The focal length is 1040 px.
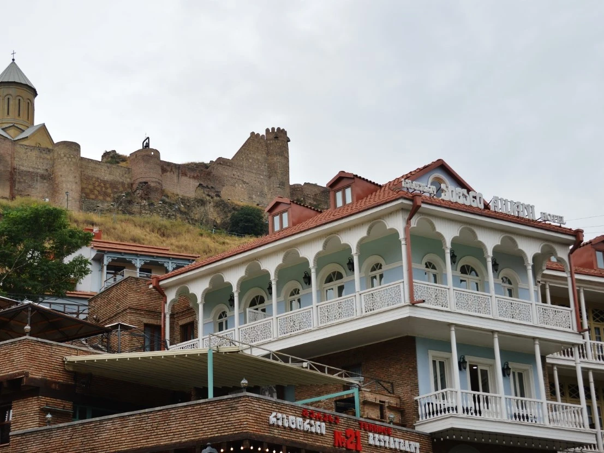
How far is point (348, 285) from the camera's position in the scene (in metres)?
30.8

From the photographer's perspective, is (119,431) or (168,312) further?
(168,312)

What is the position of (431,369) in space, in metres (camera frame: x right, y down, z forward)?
(3.56, 3.92, 28.69)

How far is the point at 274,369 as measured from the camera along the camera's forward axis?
26607 mm

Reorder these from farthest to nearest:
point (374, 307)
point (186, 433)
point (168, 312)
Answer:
1. point (168, 312)
2. point (374, 307)
3. point (186, 433)

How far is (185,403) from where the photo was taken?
24.1m

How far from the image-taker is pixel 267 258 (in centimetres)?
3142

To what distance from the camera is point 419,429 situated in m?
27.2

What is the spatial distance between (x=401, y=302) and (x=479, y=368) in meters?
4.05

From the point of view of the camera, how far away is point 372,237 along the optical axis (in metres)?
30.2

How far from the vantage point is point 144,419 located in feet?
80.6

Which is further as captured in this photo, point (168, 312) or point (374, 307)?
point (168, 312)

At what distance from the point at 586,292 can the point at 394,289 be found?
10549 millimetres

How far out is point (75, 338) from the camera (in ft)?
103

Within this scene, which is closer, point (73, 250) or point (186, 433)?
point (186, 433)

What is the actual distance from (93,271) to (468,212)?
28.8 metres

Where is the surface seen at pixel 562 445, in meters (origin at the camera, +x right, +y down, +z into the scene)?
(7.24, 6.08, 29.08)

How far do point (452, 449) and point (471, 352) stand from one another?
3.18 metres

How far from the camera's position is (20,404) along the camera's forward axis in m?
27.1

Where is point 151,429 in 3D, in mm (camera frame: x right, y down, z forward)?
(-3514, 4742, 24360)

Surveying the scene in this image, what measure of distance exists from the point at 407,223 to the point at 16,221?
90.4ft

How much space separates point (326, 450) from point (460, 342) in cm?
670

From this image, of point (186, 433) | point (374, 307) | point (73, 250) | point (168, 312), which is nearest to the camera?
point (186, 433)
